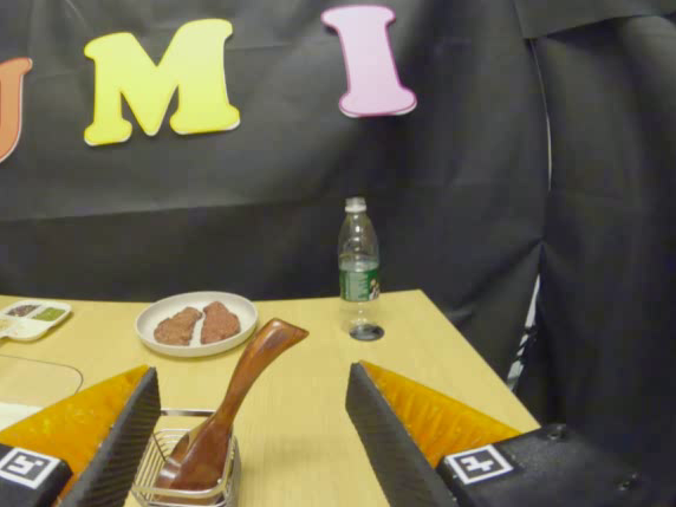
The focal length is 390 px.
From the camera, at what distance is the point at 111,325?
555 mm

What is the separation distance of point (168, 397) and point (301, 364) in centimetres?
18.0

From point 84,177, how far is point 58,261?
23.7 cm

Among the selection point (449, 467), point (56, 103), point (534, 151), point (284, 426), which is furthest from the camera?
point (534, 151)

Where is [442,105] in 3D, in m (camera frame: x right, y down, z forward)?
(0.241, -0.346, 0.734)

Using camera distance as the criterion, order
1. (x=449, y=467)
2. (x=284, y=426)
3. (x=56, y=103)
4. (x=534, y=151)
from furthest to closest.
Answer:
(x=534, y=151) → (x=56, y=103) → (x=284, y=426) → (x=449, y=467)

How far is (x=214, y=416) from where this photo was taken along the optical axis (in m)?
0.224

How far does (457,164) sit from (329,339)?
1.655ft

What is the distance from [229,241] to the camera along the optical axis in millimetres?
750

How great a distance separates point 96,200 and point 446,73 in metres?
0.824

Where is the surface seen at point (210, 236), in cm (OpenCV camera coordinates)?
(-25.9, -3.7, 74.0)

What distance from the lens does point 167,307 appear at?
0.603m

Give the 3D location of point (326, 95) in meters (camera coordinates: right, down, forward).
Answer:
(-0.010, -0.357, 0.699)

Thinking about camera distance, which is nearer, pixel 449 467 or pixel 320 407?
pixel 449 467

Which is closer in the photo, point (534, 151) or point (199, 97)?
point (199, 97)

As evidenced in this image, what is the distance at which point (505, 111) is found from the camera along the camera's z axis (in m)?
0.748

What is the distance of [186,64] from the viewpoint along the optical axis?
64.2 cm

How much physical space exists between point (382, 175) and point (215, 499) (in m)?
0.700

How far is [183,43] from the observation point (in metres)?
0.627

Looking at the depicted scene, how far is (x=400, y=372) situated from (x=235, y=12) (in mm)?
822

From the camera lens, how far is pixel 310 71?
0.683m

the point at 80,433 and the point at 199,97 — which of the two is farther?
the point at 199,97

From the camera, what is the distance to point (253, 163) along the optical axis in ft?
2.345
